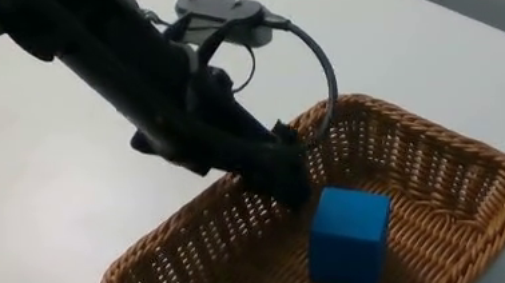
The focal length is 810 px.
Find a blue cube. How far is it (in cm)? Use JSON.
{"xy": [348, 242], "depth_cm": 57.7}
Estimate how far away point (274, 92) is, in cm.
82.1
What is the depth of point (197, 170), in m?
0.57
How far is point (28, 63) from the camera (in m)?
0.89
